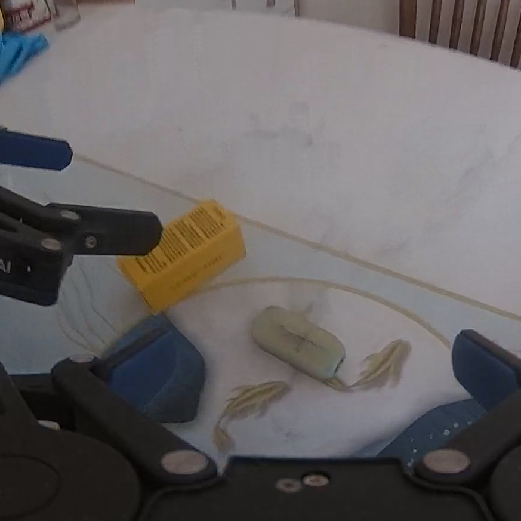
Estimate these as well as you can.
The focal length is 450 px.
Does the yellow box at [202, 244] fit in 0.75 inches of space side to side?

No

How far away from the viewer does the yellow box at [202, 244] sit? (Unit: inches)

9.8 inches

